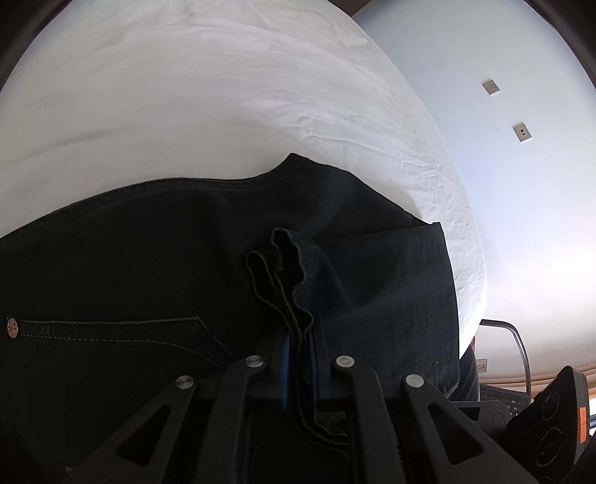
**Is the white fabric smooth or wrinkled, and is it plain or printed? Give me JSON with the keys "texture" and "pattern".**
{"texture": "lightly wrinkled", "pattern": "plain"}

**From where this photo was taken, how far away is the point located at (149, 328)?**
I'd say 0.109 metres.

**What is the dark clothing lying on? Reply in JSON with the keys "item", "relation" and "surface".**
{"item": "dark clothing", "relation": "on", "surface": "white cloth-covered surface"}

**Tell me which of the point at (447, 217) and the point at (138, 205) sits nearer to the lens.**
The point at (138, 205) is closest.

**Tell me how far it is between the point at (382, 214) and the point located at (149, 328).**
Somewhere around 0.220 metres.

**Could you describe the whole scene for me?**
A black garment, partly folded and bunched up, is spread over a surface covered in white fabric, with black gripper jaws reaching in from the bottom edge. To the right is a pale wall with a few small outlet-like plates, and a curved metal bar and some black equipment sit near the lower right corner.

